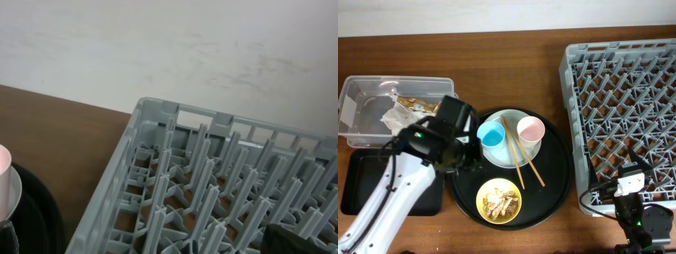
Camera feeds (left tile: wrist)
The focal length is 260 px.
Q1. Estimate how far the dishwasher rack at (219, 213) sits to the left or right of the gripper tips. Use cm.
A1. Right by 11.2 centimeters

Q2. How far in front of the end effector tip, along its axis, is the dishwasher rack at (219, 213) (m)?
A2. 0.210 meters

